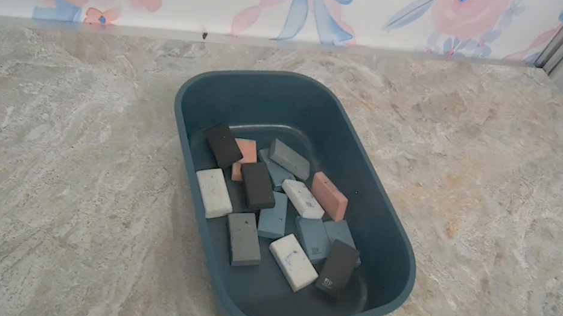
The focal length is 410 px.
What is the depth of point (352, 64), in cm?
57.7
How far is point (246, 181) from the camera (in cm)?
37.6
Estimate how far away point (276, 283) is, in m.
0.35
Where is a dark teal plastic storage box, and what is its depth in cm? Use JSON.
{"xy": [268, 105], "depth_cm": 43.2}
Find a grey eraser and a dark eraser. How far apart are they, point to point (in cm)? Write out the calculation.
Grey eraser: pixel (241, 221), depth ≈ 36.0 cm
Dark eraser: pixel (341, 258), depth ≈ 35.8 cm
Difference across the image ≈ 9.4 cm
Depth difference = 36.0 − 35.8 = 0.2 cm
Total distance = √(difference across the image² + depth difference²) = √(9.4² + 0.2²) = 9.4 cm
